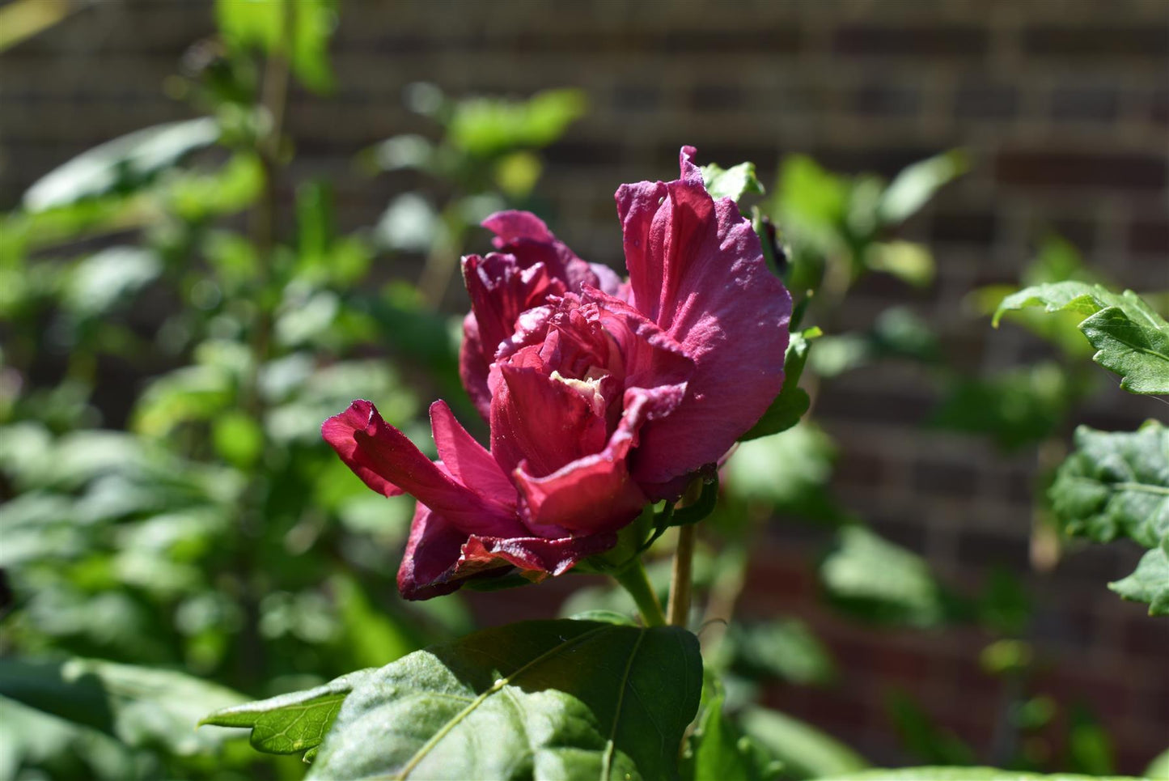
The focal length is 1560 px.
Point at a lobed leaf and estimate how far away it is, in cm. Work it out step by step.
Position in the image: (788, 392)
Edge pixels: (768, 435), (812, 328)
Size in pixels = √((812 - 768)² + (435 - 328)²) = 116 px
Real size ≈ 1.7 cm
Depth = focal length · real size / size in pixels = 1560 · 1.7 / 116 = 22.9 cm
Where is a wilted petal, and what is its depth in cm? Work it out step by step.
Position in the image: (535, 553)
Edge pixels: (463, 557), (616, 543)
Size in pixels = √((616 - 463)² + (557 - 543)²) = 154 px
Real size ≈ 2.0 cm
Depth = focal length · real size / size in pixels = 1560 · 2.0 / 154 = 20.3 cm
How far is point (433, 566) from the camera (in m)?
0.216
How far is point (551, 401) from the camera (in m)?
0.207
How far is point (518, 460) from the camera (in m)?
0.214
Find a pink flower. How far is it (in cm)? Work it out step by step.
Position in the image: (582, 386)
Edge pixels: (400, 572), (754, 235)
Size in pixels = √((754 - 400)² + (572 - 235)²) = 489 px
Real size ≈ 6.6 cm
Depth = focal length · real size / size in pixels = 1560 · 6.6 / 489 = 21.1 cm
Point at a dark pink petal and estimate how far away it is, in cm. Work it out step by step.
Position in the image: (704, 316)
Edge pixels: (685, 147), (717, 456)
Size in pixels = √((717 - 685)² + (456 - 147)²) = 311 px
Real size ≈ 4.2 cm
Depth = focal length · real size / size in pixels = 1560 · 4.2 / 311 = 21.1 cm
